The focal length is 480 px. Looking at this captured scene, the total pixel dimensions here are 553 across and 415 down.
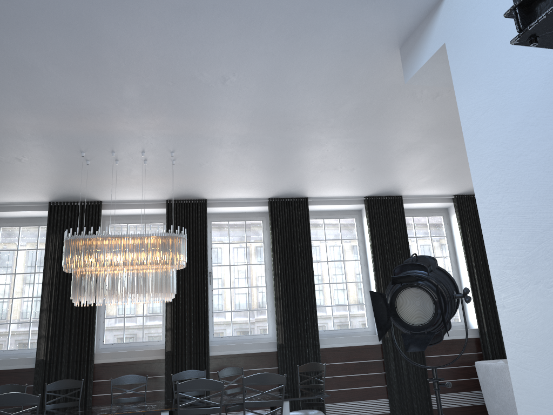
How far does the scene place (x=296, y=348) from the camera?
675 centimetres

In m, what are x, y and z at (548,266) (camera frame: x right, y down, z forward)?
(1.29, 0.37, 2.27)

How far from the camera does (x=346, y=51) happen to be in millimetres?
3692

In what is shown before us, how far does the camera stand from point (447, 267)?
7.87 m

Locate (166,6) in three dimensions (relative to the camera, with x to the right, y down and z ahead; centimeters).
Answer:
(-71, -117, 308)

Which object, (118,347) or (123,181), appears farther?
(118,347)

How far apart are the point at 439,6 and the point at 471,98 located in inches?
29.6

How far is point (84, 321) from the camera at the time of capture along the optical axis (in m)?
6.42

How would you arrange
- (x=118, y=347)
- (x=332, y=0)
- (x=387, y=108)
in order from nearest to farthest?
(x=332, y=0) < (x=387, y=108) < (x=118, y=347)

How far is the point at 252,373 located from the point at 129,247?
283cm

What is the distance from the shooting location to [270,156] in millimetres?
5698

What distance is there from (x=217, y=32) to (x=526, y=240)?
2358mm

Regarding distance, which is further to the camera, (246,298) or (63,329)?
(246,298)

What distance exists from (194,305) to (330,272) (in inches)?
87.1

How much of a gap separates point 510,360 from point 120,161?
4.46 m

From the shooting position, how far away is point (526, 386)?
7.86 feet

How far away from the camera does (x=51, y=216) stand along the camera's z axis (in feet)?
22.2

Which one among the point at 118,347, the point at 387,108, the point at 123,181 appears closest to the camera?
the point at 387,108

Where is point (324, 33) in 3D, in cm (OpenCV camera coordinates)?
(35, -112, 346)

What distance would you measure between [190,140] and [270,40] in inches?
75.7

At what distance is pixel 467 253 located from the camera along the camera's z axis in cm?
751

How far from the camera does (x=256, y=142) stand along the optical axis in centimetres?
526

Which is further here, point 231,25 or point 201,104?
point 201,104
